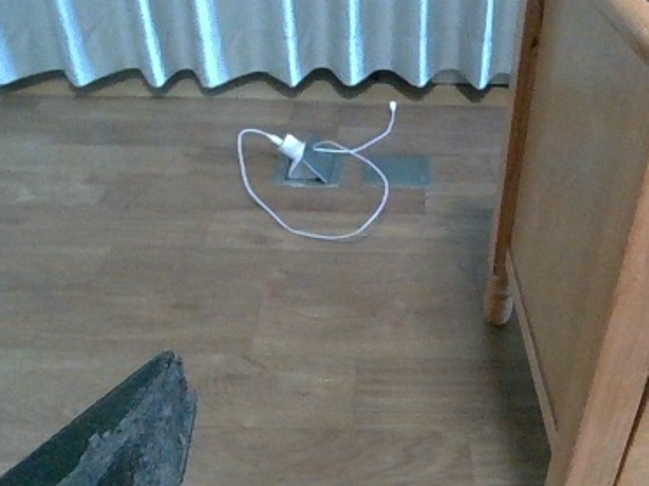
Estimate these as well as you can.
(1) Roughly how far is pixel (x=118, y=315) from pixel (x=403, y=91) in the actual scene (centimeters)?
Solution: Around 93.7 centimeters.
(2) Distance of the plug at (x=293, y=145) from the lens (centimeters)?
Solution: About 134.4 centimeters.
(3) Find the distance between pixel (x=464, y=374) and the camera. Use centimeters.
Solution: 85.0 centimeters, roughly.
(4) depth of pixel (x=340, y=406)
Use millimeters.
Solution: Maybe 820 millimeters.
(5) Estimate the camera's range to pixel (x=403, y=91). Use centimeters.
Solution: Maybe 165.4 centimeters.
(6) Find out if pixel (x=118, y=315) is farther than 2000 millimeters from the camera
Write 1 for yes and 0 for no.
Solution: 0
